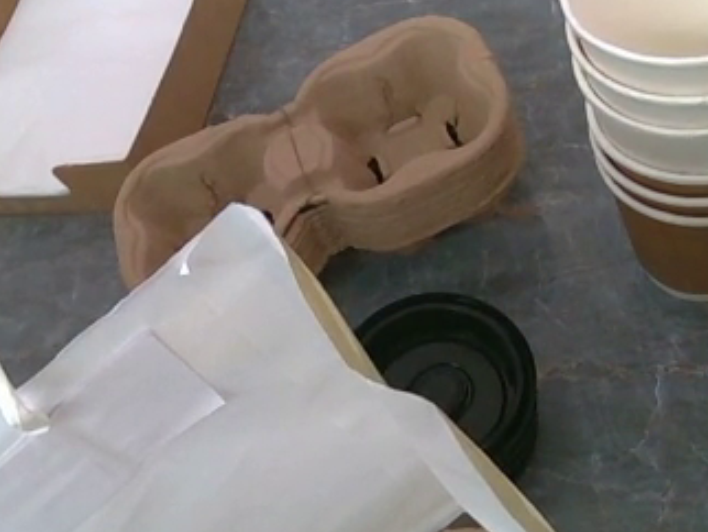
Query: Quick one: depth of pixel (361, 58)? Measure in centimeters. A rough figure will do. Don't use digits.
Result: Forty-six centimetres.
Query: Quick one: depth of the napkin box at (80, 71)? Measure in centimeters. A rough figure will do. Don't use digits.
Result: Sixty-two centimetres.
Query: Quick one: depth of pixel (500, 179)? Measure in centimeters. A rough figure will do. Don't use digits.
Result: Forty-three centimetres.
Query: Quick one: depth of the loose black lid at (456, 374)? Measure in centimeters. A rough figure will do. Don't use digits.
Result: Forty centimetres.
